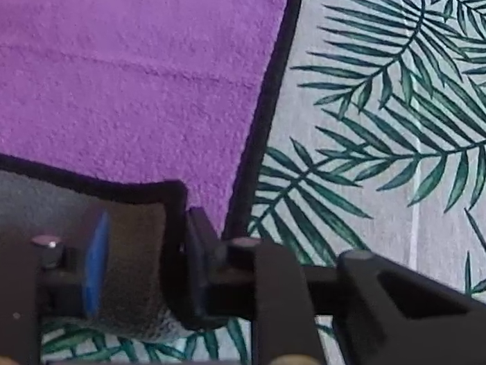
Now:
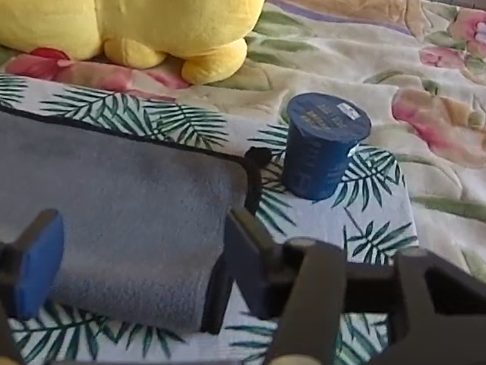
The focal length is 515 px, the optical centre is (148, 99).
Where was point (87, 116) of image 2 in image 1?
out of view
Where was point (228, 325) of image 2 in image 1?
[295, 63]
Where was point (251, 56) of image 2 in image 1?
out of view
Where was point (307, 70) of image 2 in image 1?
out of view
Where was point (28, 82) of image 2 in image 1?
out of view
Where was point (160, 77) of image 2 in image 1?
out of view
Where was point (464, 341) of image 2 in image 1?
on the gripper
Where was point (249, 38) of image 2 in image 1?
out of view
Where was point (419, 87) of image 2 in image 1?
out of view
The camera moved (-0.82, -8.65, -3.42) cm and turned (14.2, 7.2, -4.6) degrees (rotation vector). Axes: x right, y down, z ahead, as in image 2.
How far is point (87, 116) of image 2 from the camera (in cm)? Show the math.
Same point in image 1: out of view, so can't triangulate
Depth by eye ≈ 47.5 cm
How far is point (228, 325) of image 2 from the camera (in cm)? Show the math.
Same point in image 1: (295, 63)
Lens distortion: too large to triangulate
Depth by eye ≈ 28.6 cm
